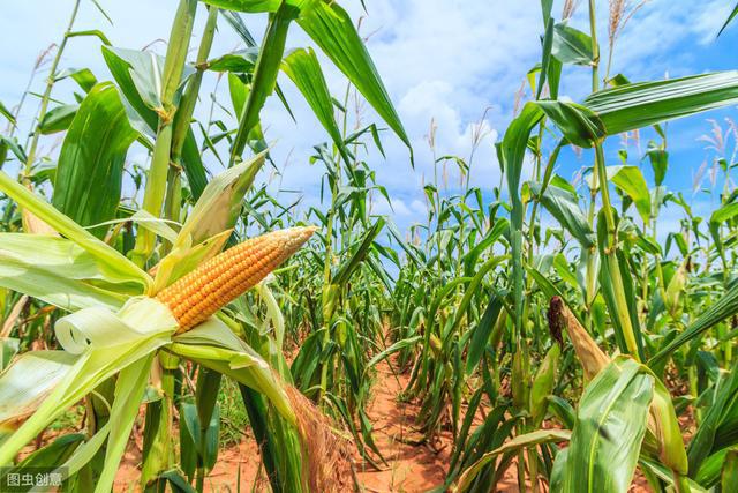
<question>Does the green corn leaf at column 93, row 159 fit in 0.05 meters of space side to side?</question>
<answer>no</answer>
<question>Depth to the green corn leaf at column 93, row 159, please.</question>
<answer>Its depth is about 22.9 inches.</answer>
